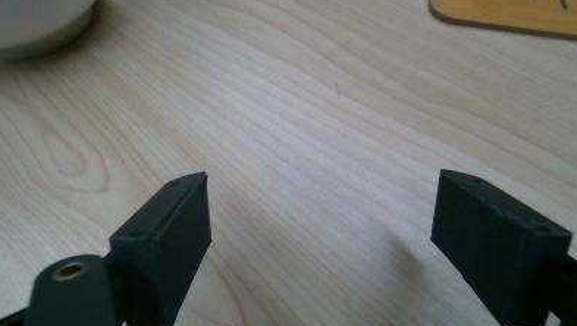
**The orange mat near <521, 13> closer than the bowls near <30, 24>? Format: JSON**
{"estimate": false}

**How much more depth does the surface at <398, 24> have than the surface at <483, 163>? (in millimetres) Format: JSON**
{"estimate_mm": 46}

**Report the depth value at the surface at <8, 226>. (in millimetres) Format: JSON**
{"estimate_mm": 119}

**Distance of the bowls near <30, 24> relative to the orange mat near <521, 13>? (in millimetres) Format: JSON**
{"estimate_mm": 238}

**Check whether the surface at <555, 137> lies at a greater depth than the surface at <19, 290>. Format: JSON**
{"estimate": true}

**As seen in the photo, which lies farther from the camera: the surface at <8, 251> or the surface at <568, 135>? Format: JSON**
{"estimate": "surface at <568, 135>"}

